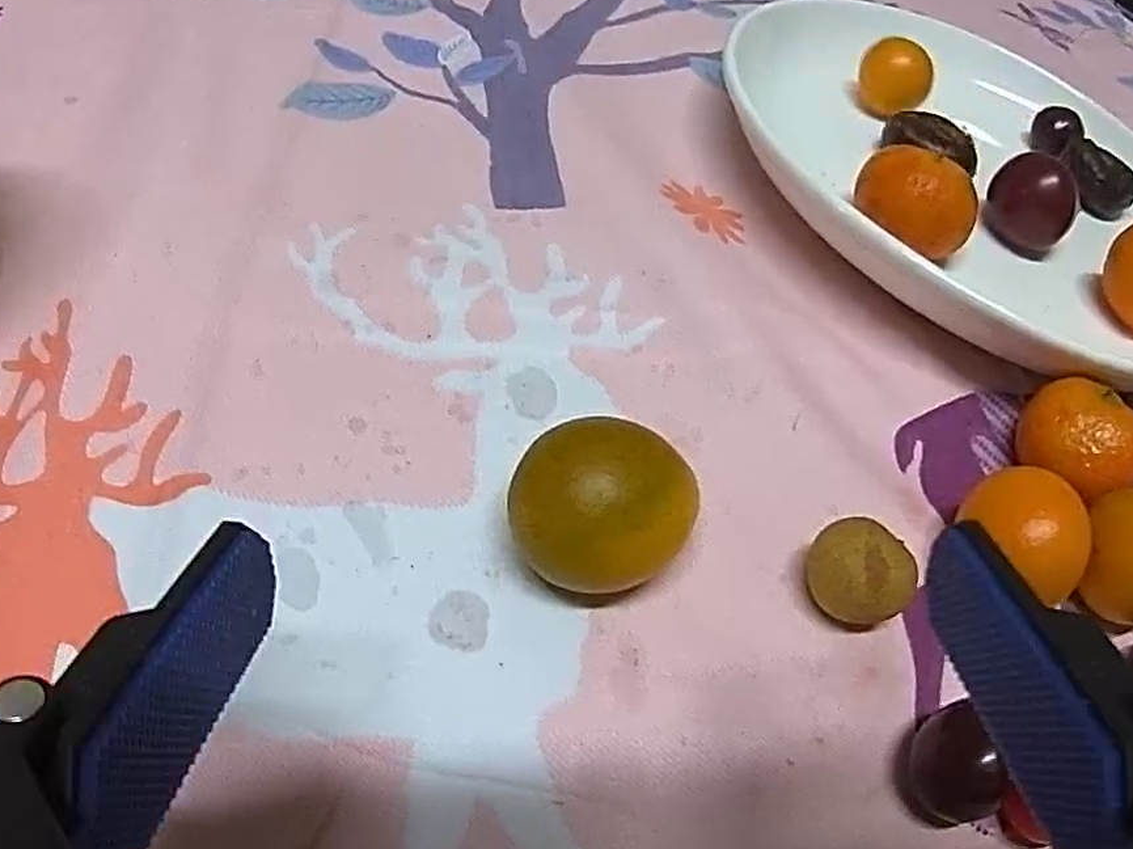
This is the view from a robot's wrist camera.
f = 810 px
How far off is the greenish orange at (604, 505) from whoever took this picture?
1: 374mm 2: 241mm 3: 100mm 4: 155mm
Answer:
4
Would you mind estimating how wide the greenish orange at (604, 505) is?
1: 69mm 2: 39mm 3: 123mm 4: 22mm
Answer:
2
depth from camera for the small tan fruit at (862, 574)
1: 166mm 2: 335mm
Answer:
1
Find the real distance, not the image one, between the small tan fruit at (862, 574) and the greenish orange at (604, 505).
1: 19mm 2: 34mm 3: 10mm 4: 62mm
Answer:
4
